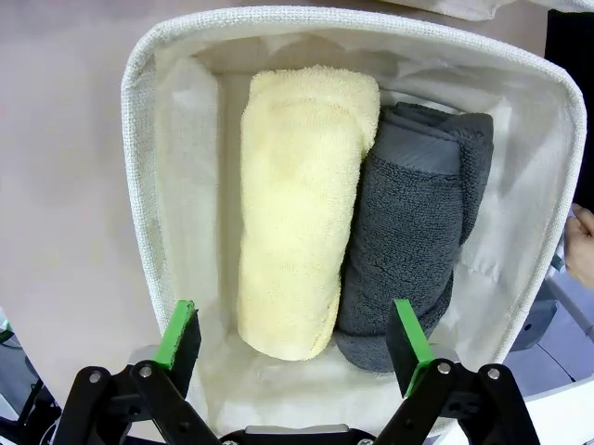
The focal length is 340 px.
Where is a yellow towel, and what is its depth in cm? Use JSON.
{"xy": [310, 118], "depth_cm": 17.6}
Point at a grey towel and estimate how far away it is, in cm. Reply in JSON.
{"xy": [428, 162], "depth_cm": 17.1}
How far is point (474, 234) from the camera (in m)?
0.24
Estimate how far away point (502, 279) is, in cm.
20.0
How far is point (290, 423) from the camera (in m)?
0.23
